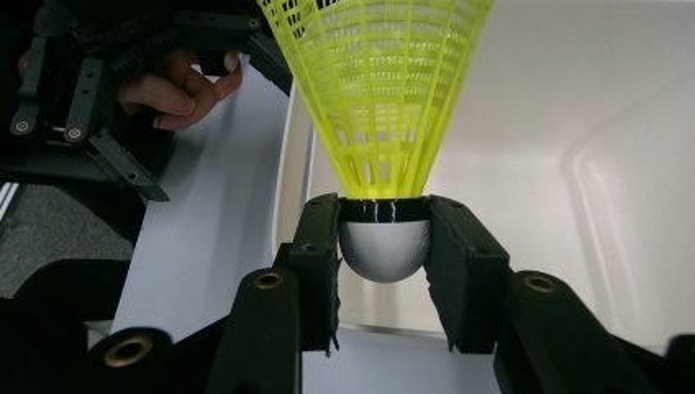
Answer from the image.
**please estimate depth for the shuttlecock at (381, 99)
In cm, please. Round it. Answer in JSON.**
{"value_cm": 9}

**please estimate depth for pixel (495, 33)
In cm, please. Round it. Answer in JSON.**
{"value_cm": 23}

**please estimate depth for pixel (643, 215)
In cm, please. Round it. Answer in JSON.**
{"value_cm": 27}

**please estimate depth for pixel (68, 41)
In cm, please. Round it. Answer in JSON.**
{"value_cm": 19}

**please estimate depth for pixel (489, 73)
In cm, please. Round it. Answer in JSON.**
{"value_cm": 26}

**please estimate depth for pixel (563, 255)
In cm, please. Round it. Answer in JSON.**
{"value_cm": 28}

